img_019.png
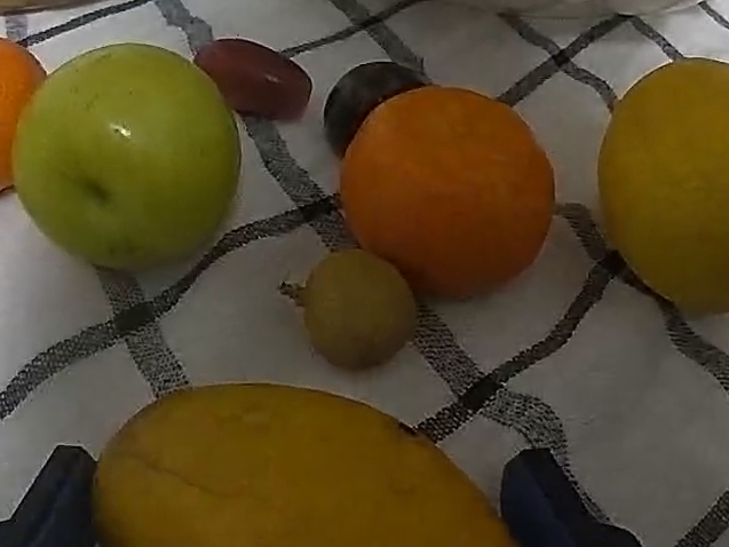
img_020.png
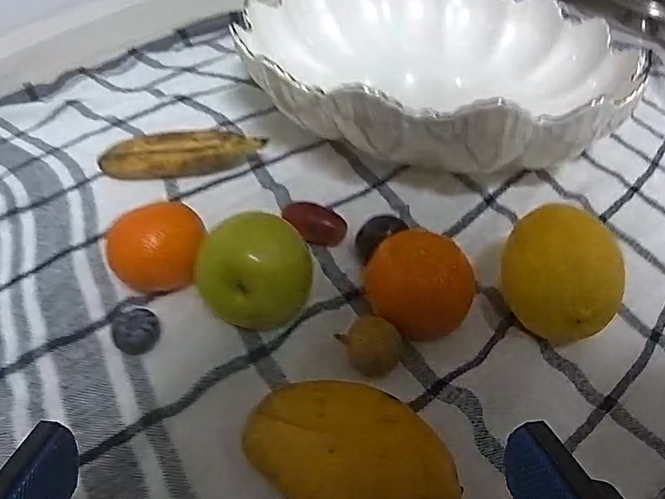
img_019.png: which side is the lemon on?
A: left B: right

B

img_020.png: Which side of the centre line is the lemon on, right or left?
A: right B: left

A

